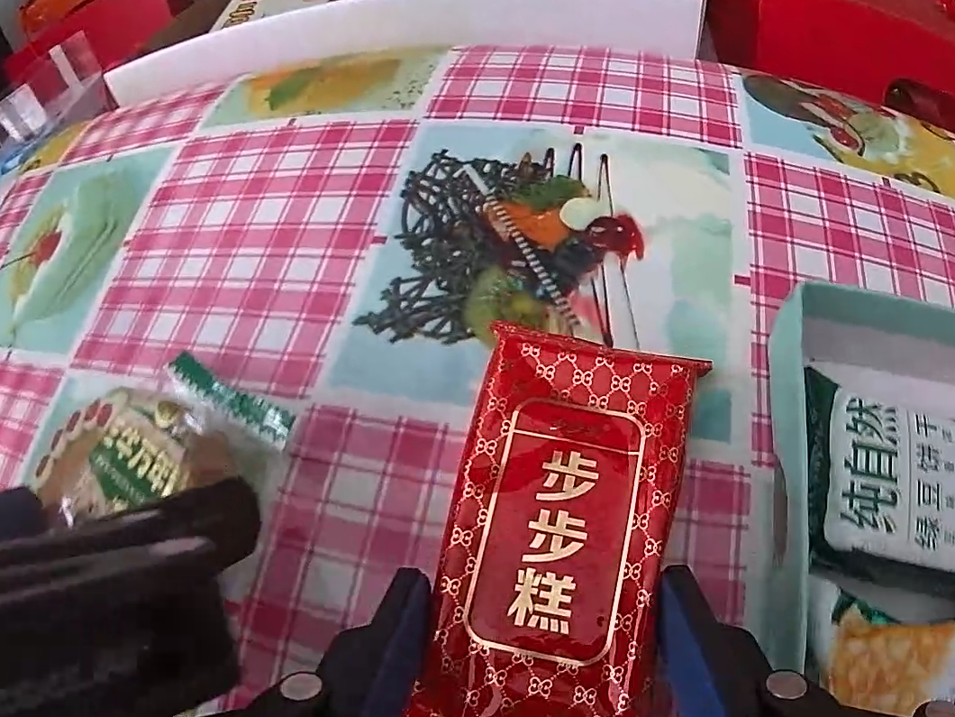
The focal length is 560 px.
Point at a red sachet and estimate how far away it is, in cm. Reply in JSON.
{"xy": [528, 701], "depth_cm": 10.4}
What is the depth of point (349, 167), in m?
0.184
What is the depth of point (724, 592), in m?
0.124
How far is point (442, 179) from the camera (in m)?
0.179
